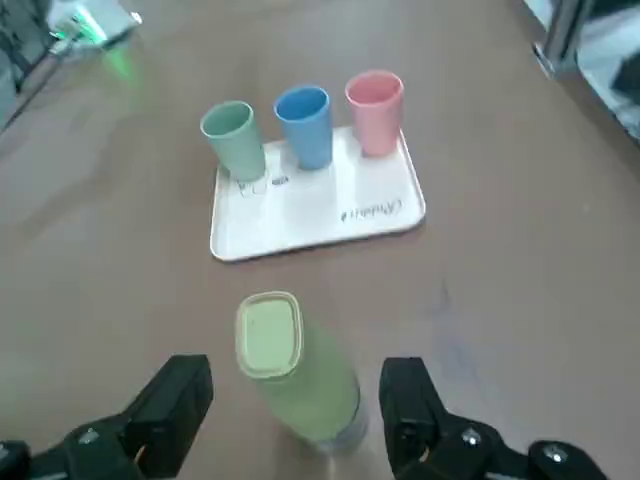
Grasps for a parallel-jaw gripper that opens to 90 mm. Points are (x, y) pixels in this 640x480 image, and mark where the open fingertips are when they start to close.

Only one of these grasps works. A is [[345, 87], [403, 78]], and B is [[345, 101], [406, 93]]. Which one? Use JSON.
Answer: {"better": "B", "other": "misses"}

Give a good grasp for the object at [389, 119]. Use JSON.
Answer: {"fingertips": [[344, 111], [407, 102]]}

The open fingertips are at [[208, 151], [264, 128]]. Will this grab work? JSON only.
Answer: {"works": true}

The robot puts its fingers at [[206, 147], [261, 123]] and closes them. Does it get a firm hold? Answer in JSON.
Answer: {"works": true}

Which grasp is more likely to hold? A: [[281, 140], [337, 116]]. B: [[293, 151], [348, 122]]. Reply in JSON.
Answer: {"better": "A", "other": "slips"}

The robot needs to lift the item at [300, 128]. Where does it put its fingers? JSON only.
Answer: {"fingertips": [[280, 141], [339, 120]]}

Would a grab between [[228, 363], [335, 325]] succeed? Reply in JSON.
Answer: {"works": true}

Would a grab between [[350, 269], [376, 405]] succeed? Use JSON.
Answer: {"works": false, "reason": "misses"}

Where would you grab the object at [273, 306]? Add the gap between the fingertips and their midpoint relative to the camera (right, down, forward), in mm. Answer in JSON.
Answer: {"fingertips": [[243, 399], [332, 322]], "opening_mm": 69, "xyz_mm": [-20, 70, 235]}

